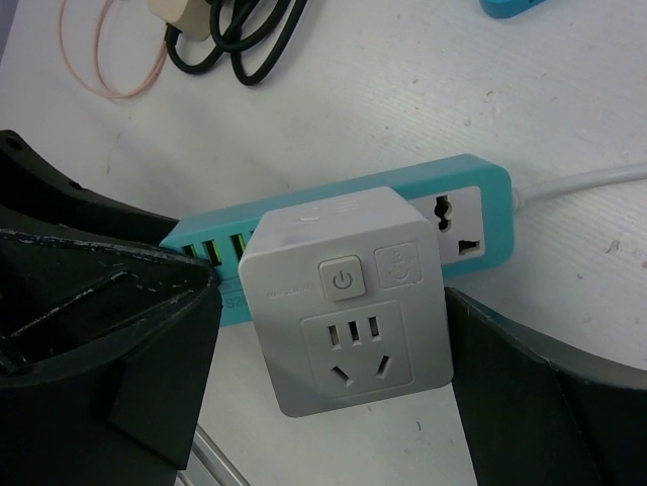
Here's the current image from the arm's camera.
> If the camera's near clipping plane were pushed steadily outward, which of the teal socket strip at pixel (216, 237) or the white cube-shaped plug adapter at pixel (340, 272) would get clipped first?
the white cube-shaped plug adapter
> Which way would a fan aimed from the teal socket strip at pixel (216, 237) at the white cube-shaped plug adapter at pixel (340, 272) push the air, left or right as seen by the camera?
right
> To touch the white cube-shaped plug adapter at pixel (340, 272), would the camera have to travel farther than the teal socket strip at pixel (216, 237) is from it?
no
